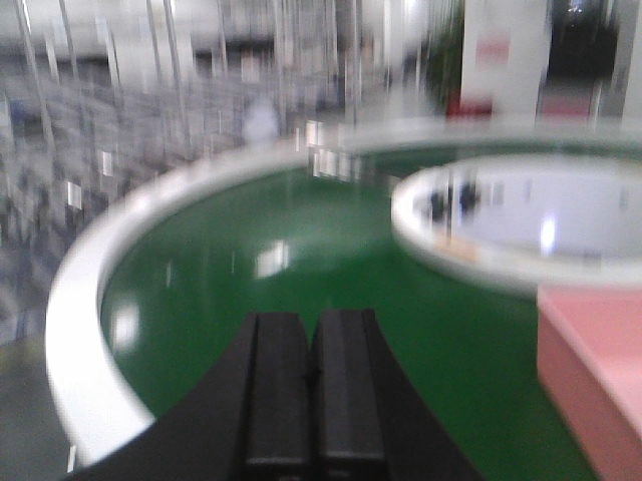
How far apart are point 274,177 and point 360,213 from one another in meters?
0.386

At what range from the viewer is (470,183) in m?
1.126

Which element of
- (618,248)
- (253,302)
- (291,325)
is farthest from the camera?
(618,248)

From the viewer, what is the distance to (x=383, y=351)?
0.325 ft

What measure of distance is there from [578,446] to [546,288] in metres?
0.266

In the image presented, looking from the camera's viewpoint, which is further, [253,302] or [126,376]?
[253,302]

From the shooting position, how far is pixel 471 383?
0.531 meters

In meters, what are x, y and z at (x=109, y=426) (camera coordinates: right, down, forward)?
(-0.192, 0.200, 0.474)

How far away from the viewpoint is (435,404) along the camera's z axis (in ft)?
1.658

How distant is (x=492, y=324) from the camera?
2.069 ft

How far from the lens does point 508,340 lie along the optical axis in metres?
0.597

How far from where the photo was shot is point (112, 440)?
45.7 cm

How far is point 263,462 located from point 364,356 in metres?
0.029

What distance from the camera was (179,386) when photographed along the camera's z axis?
556 mm

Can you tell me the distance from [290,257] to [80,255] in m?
0.349

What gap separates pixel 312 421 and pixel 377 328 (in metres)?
0.030

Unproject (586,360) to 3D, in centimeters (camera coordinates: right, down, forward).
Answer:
(23.4, 12.1, 42.1)

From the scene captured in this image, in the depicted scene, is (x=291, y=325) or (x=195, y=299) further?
(x=195, y=299)

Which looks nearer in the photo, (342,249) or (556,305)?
(556,305)

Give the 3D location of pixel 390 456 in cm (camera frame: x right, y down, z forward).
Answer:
(1.2, 3.5, 7.2)

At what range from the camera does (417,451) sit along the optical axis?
0.241ft

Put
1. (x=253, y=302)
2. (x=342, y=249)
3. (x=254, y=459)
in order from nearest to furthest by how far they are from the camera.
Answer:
(x=254, y=459) → (x=253, y=302) → (x=342, y=249)

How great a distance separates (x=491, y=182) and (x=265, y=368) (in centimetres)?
114.1
